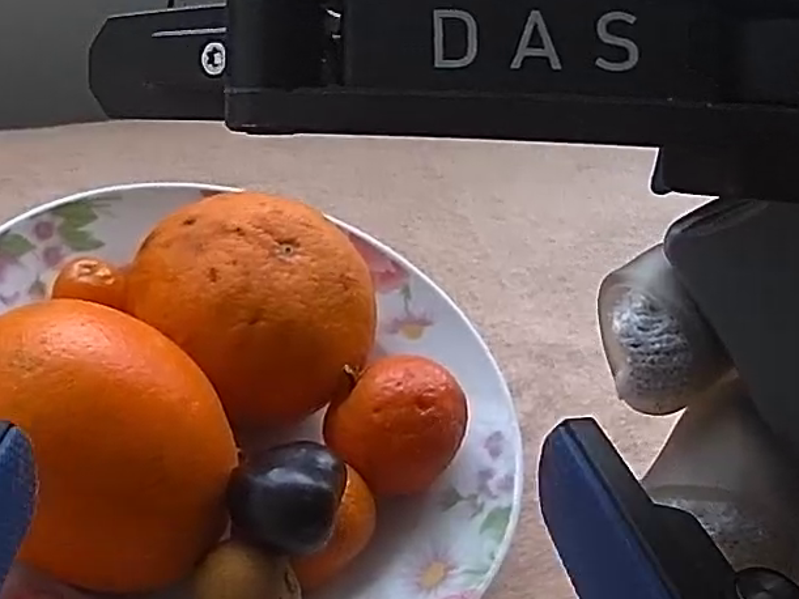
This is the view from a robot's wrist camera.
Going by the photo, to move the floral plate @ (472,470) to where the dark plum is, would you go right or left?
Answer: Left
Seen from the wrist camera, is moving the brown longan toward the floral plate @ (472,470) a move to the right or to the left?
Answer: Right
Relative to the photo, should the dark plum be pushed down or up so it arrives at the brown longan?
Answer: Down
